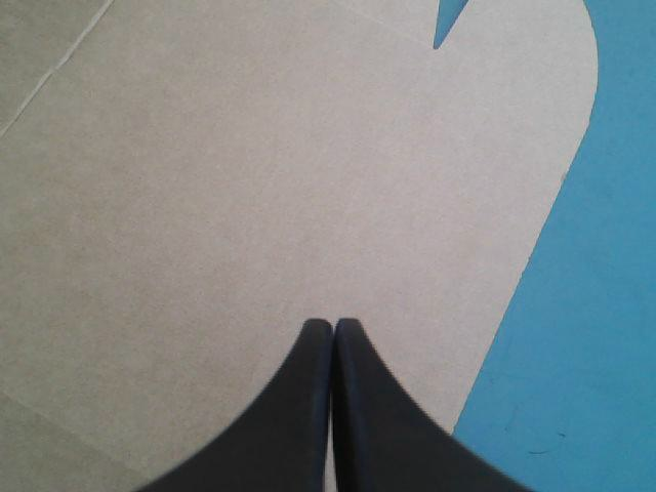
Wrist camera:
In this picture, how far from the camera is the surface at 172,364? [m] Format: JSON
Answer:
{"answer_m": 0.255}
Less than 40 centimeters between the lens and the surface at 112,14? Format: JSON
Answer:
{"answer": true}
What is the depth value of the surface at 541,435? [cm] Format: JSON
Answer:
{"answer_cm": 25.7}
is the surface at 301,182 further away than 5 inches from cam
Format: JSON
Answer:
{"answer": true}
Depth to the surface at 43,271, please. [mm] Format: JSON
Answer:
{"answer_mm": 262}
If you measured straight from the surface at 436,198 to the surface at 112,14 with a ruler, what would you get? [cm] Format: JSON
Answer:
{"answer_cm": 21.7}
